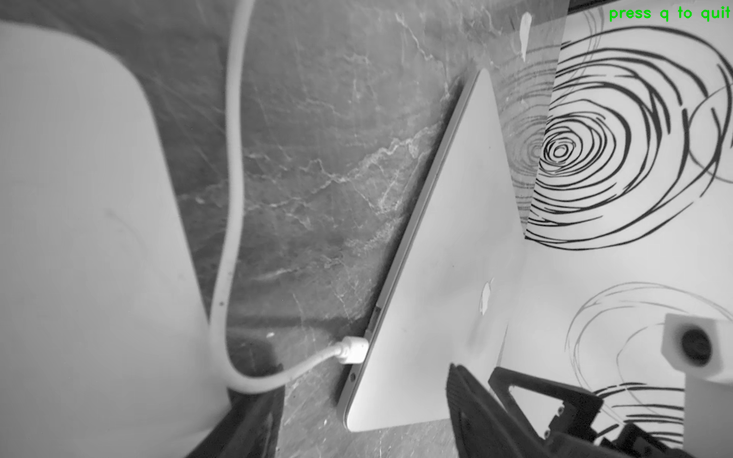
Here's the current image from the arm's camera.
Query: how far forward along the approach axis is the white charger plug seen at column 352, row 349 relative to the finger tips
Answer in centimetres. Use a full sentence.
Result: The fingertips would come level with the white charger plug seen at column 352, row 349 after a forward move of 1.8 centimeters.
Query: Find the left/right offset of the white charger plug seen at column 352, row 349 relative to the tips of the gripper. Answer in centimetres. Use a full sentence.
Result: The off-center distance of the white charger plug seen at column 352, row 349 from the gripper centerline is 0.5 centimeters to the left.
